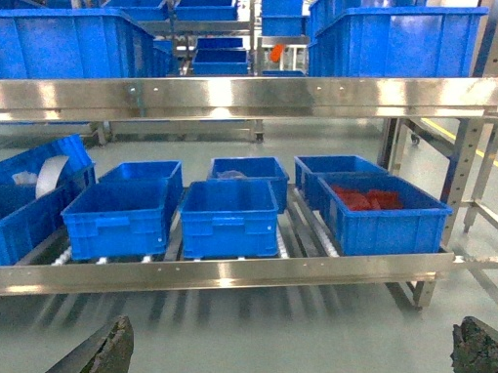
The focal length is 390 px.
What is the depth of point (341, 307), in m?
1.616
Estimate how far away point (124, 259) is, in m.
1.357
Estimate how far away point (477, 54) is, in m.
1.186
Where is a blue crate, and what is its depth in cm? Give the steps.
Position in the image: (213, 231)
Edges: (182, 219), (277, 217)
Span in pixels = √((277 - 182)² + (219 - 217)²) = 95 px
Physical span ≈ 30.2 cm
Depth = focal length · physical span / span in pixels = 390 · 30.2 / 95 = 124.0 cm
